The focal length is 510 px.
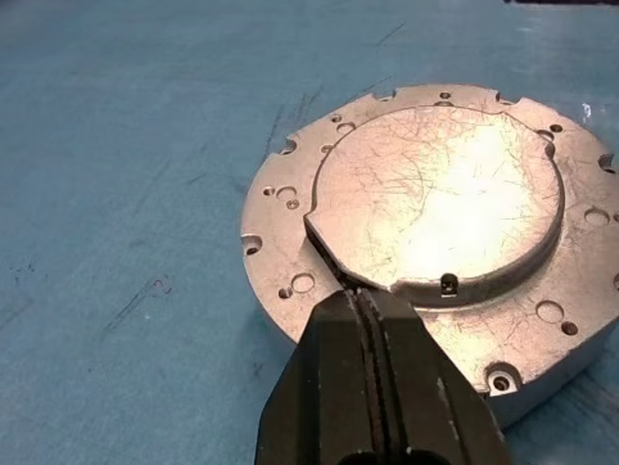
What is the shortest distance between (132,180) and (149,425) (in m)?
0.111

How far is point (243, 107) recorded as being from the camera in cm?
23.5

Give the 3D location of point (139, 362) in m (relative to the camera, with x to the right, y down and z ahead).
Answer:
(-0.049, 0.038, 0.143)

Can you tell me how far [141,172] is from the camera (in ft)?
0.690

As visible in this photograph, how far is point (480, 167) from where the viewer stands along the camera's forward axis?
0.125m

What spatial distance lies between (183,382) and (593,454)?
0.334 ft

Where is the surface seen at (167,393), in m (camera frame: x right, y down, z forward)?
(-0.038, 0.044, 0.134)

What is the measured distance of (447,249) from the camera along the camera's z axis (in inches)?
4.38

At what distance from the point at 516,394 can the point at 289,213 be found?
2.67 inches

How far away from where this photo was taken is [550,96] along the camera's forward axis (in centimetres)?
20.7

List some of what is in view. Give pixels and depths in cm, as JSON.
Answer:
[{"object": "lid", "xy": [442, 199], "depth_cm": 12.0}]

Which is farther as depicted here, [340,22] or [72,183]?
[340,22]

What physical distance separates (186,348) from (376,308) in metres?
0.070

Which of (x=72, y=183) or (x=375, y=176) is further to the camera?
(x=72, y=183)

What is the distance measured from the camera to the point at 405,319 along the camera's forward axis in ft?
0.300

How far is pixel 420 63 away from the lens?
0.787ft

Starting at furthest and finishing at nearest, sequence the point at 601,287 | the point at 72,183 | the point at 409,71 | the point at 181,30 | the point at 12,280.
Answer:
the point at 181,30
the point at 409,71
the point at 72,183
the point at 12,280
the point at 601,287

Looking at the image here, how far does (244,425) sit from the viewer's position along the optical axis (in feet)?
0.408
